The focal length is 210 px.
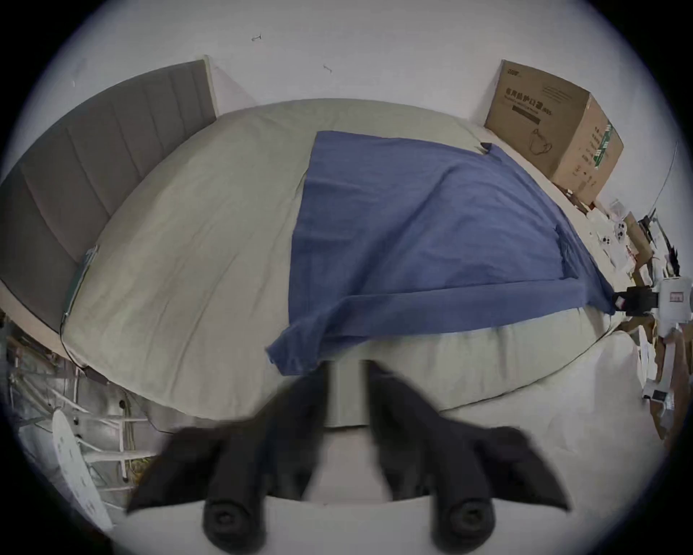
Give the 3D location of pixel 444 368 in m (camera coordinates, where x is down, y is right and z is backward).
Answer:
(0.076, 0.082, -0.151)

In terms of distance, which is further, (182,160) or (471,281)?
(182,160)

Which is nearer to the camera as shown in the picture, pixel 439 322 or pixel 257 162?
pixel 439 322

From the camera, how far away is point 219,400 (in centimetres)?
12.6

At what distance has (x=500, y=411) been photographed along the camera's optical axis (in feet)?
0.410

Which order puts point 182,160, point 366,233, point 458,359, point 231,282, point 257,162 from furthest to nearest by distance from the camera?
point 182,160 > point 257,162 > point 366,233 > point 231,282 > point 458,359

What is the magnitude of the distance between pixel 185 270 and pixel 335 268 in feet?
0.577

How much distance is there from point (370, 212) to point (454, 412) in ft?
0.774

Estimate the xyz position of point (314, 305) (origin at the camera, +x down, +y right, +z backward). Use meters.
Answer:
(0.024, -0.029, -0.177)

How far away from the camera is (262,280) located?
0.622 feet

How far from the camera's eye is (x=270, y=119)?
0.517 meters

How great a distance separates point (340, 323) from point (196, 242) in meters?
0.209

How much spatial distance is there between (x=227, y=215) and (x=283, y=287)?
0.490 feet

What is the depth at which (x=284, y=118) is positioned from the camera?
51.2 centimetres

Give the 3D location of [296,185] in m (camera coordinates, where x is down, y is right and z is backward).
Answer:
(-0.137, -0.074, -0.279)

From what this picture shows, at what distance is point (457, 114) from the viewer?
0.803 m

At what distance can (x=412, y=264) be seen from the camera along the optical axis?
0.685 feet

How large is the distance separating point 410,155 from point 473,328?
1.180ft

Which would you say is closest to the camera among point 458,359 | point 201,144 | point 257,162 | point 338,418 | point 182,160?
point 338,418

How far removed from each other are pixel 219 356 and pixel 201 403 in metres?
0.046

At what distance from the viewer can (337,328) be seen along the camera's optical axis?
15.9cm

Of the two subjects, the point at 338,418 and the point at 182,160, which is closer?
the point at 338,418

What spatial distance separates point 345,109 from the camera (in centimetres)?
59.0
